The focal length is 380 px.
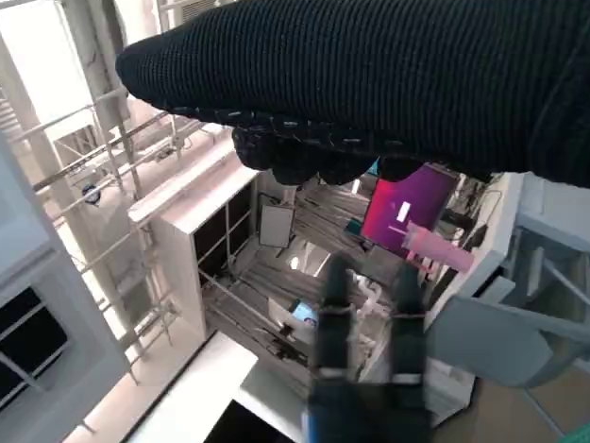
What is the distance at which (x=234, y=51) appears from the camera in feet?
0.24

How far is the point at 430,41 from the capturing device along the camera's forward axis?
0.06 m

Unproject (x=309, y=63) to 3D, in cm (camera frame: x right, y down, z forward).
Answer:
(0.3, -2.8, 6.8)

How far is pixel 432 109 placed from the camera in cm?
6.3

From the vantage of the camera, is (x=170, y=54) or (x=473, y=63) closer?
(x=473, y=63)

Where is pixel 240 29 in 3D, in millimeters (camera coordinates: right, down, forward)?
(-11, -37, 73)

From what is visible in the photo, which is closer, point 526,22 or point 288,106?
point 526,22

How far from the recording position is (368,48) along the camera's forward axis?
0.211ft

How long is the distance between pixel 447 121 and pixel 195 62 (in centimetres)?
5.1

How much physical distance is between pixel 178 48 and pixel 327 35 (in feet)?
0.11

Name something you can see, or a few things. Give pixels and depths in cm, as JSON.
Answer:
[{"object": "glove", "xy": [391, 78], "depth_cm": 6.4}]

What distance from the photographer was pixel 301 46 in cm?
6.8

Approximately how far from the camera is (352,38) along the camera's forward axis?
6.5cm

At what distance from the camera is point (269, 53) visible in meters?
0.07

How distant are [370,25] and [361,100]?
0.041 feet

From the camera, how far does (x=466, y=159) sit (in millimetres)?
65
